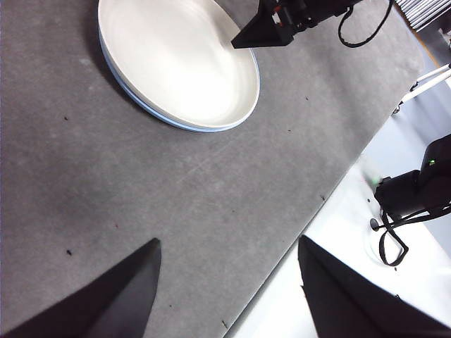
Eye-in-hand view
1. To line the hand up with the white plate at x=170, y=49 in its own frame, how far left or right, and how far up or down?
left by 7.4 cm; up by 7.1 cm
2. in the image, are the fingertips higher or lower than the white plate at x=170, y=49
lower
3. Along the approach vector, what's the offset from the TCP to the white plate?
about 30.7 cm
